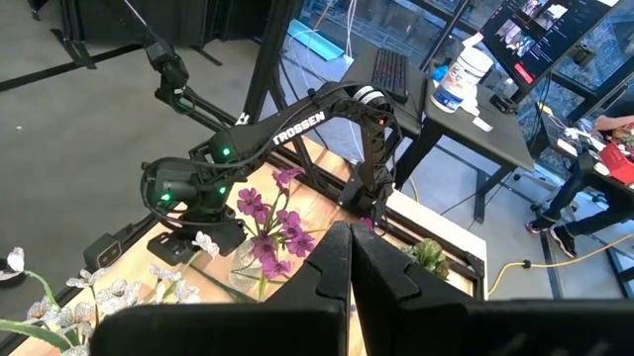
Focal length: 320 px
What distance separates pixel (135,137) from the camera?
~1.82 metres
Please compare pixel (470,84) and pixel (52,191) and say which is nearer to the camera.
Pixel (470,84)
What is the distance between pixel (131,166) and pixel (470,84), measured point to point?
~1.65 metres
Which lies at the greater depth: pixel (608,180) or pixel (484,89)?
Pixel (608,180)
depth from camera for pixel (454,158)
~2.97 metres
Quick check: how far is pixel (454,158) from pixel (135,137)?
~2.56 metres
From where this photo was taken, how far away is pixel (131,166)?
~1.69 metres
